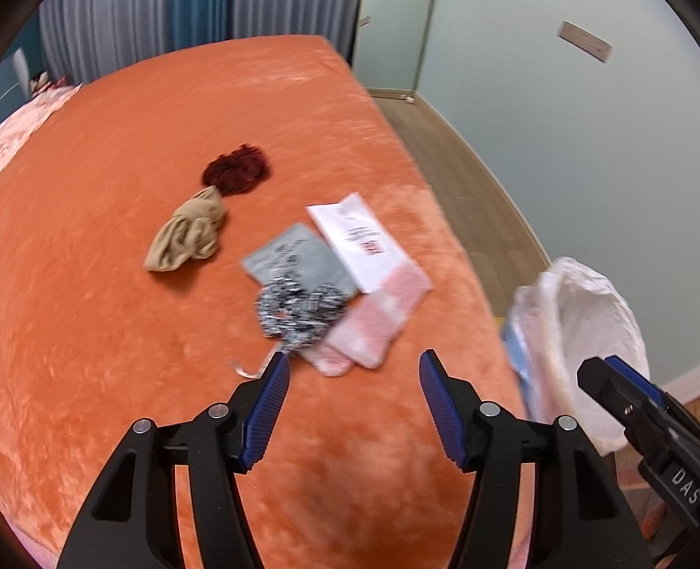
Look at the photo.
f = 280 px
- Determine whether the orange bed near (x=124, y=328) is located at a distance greater than 100 mm from the camera. (Y/N)
- Y.
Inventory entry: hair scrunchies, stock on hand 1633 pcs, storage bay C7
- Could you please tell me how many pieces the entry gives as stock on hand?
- 1633 pcs
- Depth estimate for point (x=418, y=405), please. I need it in mm.
- Around 204 mm.
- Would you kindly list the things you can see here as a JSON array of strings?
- ["orange bed", "dark red scrunchie", "black-and-white scrunchie", "beige fabric bundle", "grey flat packet", "white packet with red print", "pink-and-white folded cloth", "bin with white plastic liner", "curtains", "wall", "wood-look floor", "black and blue gripper fingers"]
- From this vantage point, how far off is the white-and-pink plastic packet near (x=374, y=278), in mm?
- Estimated at 248 mm.
- From the camera's point of view, is the dark red scrunchie near (x=235, y=169) more than 400 mm away? (Y/N)
- N.
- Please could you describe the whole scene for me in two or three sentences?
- The view looks down over a bed with an orange cover, where scrunchies, a beige fabric bundle, a pink-and-white cloth and a couple of flat packets are lying. To the right are a bin with a white liner, a strip of wood-look floor and a pale wall, and curtains hang at the far end. Black gripper fingers with blue pads reach in from the bottom.
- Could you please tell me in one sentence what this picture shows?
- A gripper is held over an orange bed on which several small fabric items and flat packets are lying, with a white-lined bin beside it.
